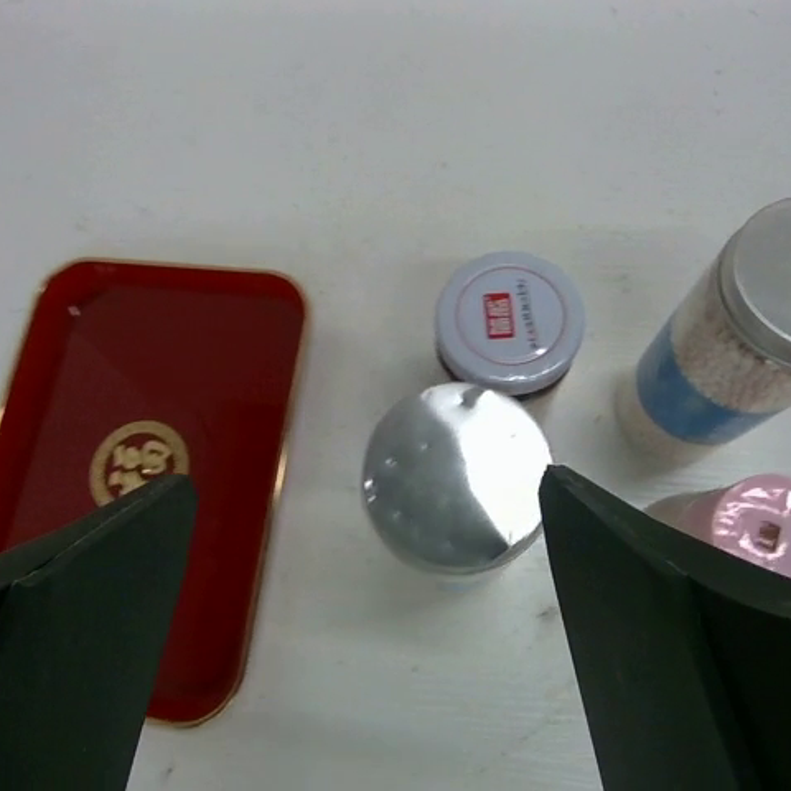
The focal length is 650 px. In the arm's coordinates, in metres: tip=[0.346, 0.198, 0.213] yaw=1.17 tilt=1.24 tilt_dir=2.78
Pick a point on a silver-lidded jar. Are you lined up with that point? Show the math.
Silver-lidded jar: at (458, 457)
Spot straight below the gripper: (385, 521)
Gap right in the image ≈ 0.023 m
Gap up in the image ≈ 0.018 m
Image right, in the arm's axes = (cos(yaw), sin(yaw)) = (cos(1.17), sin(1.17)) = (0.390, 0.921)
Image up, in the arm's axes = (-sin(yaw), cos(yaw)) = (-0.921, 0.390)
Move = gap right × image right + gap up × image up = 0.023 × (0.390, 0.921) + 0.018 × (-0.921, 0.390) = (-0.008, 0.028) m
Target = tip + move = (0.346, 0.198) + (-0.008, 0.028) = (0.338, 0.226) m
Length of the move = √((-0.008)² + 0.028²) = 0.029 m
Lined up (within 0.02 m)? 0.029 ≥ 0.02, so no
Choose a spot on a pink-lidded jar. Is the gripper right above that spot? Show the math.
Pink-lidded jar: at (770, 519)
Spot straight below the gripper: (385, 521)
Gap right in the image ≈ 0.128 m
Gap up in the image ≈ 0.004 m
Image right, in the arm's axes = (cos(yaw), sin(yaw)) = (cos(1.17), sin(1.17)) = (0.390, 0.921)
Image up, in the arm's axes = (-sin(yaw), cos(yaw)) = (-0.921, 0.390)
Move = gap right × image right + gap up × image up = 0.128 × (0.390, 0.921) + 0.004 × (-0.921, 0.390) = (0.046, 0.119) m
Target = tip + move = (0.346, 0.198) + (0.046, 0.119) = (0.392, 0.317) m
Length of the move = √(0.046² + 0.119²) = 0.128 m
Lined up (within 0.02 m)? 0.128 ≥ 0.02, so no
